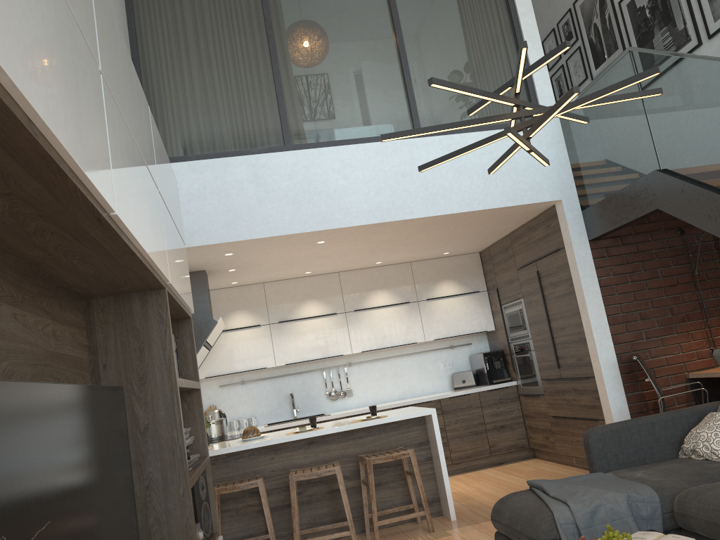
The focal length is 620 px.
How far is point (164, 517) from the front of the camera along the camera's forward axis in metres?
2.34

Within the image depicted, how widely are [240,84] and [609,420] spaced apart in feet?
13.7

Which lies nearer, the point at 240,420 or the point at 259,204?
the point at 259,204

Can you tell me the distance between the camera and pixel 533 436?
671 cm

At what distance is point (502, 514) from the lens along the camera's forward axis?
3.34 m

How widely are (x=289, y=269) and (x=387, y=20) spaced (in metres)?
2.61

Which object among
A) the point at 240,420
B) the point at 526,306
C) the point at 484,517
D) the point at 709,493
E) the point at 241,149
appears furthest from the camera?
the point at 240,420

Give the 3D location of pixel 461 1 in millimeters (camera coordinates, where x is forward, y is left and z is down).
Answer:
(5734, -934, -2467)

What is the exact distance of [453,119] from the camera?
549 centimetres

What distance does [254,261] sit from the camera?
582 cm

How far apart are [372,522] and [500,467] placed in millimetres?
2247

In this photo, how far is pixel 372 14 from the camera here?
5562 millimetres

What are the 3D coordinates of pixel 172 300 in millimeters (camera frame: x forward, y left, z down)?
(2809, 844, 138)

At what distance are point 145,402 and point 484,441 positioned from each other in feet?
16.6

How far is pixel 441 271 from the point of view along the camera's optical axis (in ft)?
24.1

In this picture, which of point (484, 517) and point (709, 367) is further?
point (709, 367)

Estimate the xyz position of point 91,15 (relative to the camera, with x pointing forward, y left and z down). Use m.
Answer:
(1.59, 0.69, -0.65)

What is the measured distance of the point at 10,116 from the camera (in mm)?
946

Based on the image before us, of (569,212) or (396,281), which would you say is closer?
(569,212)

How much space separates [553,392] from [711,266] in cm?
184

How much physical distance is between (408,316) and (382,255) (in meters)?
0.94

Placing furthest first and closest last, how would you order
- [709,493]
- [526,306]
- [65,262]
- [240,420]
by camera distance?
1. [240,420]
2. [526,306]
3. [709,493]
4. [65,262]

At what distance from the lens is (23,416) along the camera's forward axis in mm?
1288
